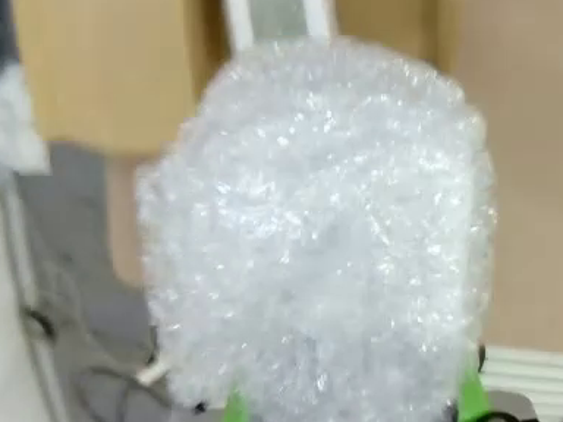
(1) Next: point column 84, row 129 or point column 90, row 210, which is closer to the camera? Reply in plain English.
Solution: Point column 84, row 129 is the nearer one.
(2) Estimate the distance from the camera to point column 134, row 66. In m, please. Reply in plain English.
Solution: About 0.390 metres from the camera.
(3) Point column 128, row 148 and point column 304, row 309: which of them is farther from the lens? Reply in plain English.
Solution: point column 128, row 148
(4) Find the real distance, not the image one, between point column 84, row 129 and point column 134, row 66. In m, please. Reply in plain English.
Solution: About 0.088 metres, straight-line.
(5) Between point column 62, row 251 and point column 79, row 82, which is nearer the lens? Reply in plain English.
Solution: Point column 79, row 82 is closest.
